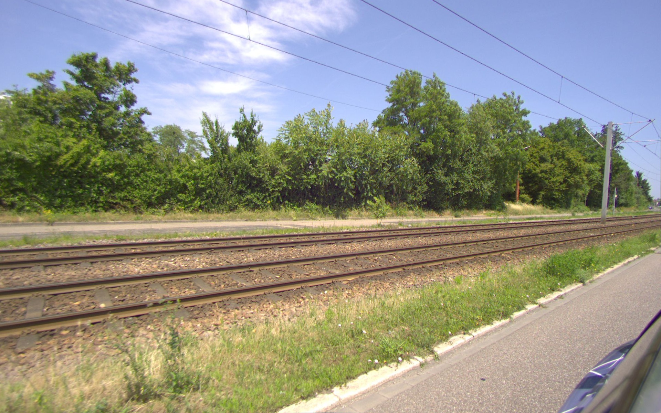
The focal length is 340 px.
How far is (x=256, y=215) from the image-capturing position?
18.6m

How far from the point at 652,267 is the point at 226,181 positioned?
1674cm

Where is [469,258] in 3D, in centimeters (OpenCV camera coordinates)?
(359, 136, 857)

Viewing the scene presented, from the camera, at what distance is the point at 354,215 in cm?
2285

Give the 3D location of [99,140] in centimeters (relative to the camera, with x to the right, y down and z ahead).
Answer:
(-968, -255, 1462)

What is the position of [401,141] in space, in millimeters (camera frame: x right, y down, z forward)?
(5648, -4421, 25650)

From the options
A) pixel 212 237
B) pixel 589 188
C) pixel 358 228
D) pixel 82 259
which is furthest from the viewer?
pixel 589 188

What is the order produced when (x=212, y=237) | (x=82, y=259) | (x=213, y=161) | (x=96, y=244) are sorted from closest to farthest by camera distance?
(x=82, y=259) < (x=96, y=244) < (x=212, y=237) < (x=213, y=161)

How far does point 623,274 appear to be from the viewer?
7577mm

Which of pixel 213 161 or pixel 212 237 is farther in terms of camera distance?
pixel 213 161

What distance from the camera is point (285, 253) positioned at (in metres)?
8.28

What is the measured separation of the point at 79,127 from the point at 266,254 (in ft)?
37.1

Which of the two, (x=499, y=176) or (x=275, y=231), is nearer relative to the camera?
(x=275, y=231)

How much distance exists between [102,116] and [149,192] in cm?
369

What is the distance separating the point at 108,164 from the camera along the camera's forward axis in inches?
581

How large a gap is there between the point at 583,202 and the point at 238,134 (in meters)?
63.4

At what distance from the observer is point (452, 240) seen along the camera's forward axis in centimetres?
1206

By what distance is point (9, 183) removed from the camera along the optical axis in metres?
13.2

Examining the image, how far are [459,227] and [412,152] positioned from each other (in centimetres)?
1286

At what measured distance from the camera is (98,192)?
15.1m

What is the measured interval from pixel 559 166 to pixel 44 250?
6281cm

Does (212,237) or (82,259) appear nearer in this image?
(82,259)

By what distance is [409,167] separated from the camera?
86.4 ft
